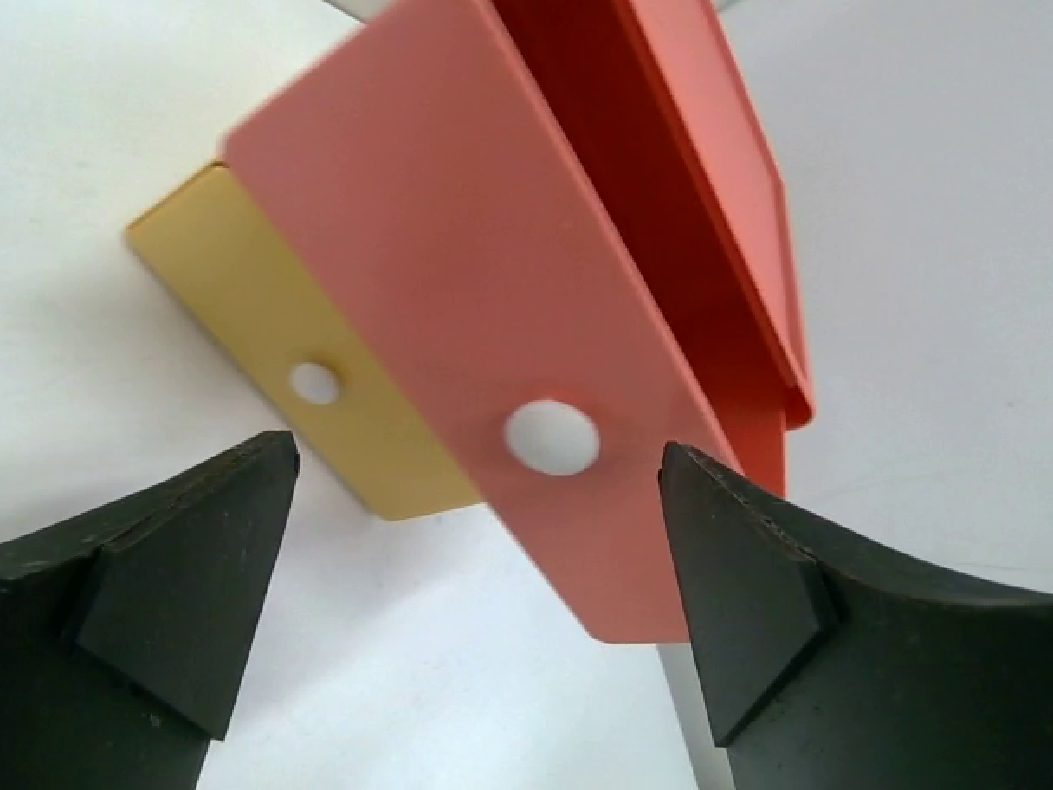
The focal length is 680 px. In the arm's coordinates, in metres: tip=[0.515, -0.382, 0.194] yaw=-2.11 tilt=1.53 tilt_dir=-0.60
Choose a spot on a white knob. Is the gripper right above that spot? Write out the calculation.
White knob: pixel (553, 435)
Spot straight below the gripper: (75, 589)
Gap right in the picture ≈ 0.041 m
Gap up in the picture ≈ 0.026 m
Picture right, in the arm's axes = (cos(yaw), sin(yaw)) = (cos(-2.11), sin(-2.11)) = (-0.513, -0.858)
Picture up, in the arm's axes = (-sin(yaw), cos(yaw)) = (0.858, -0.513)
Move = gap right · picture right + gap up · picture up = 0.041 · (-0.513, -0.858) + 0.026 · (0.858, -0.513) = (0.001, -0.049) m
Target = tip + move = (0.515, -0.382) + (0.001, -0.049) = (0.516, -0.431) m
Distance to move = √(0.001² + (-0.049)²) = 0.049 m
Lined up (within 0.02 m)? 0.049 ≥ 0.02, so no
